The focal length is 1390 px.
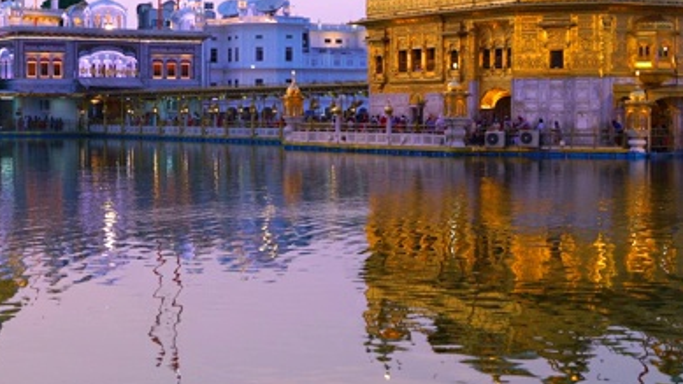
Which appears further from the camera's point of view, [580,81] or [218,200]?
[580,81]

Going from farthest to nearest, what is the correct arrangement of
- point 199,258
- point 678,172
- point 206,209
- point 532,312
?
point 678,172
point 206,209
point 199,258
point 532,312

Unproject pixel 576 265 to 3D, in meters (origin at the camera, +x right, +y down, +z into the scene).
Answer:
(3.12, 0.98, 18.54)

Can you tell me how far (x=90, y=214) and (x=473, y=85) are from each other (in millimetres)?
35629

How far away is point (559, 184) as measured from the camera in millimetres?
35227

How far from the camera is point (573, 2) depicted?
54945mm

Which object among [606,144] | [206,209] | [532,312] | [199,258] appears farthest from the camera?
[606,144]

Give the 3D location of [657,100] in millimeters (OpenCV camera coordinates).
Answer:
(12617, -3644, 55562)

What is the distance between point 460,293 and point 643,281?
8.42 feet

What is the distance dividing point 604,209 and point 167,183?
46.0 feet

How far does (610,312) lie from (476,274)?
3.11 meters

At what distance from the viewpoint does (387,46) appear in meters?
67.1

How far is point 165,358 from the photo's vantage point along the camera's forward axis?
12.4 metres

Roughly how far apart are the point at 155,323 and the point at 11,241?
26.9ft

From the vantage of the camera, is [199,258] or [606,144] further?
[606,144]

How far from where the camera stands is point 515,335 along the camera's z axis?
13.4 m

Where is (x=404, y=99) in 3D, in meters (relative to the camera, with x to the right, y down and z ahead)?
(3.00, -4.41, 66.02)

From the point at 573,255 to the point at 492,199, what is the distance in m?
10.6

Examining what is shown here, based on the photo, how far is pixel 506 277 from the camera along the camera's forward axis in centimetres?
1731

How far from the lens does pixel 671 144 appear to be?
5477cm

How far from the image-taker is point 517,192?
32575mm

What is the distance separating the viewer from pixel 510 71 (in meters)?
58.1

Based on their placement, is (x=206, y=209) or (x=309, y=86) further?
(x=309, y=86)
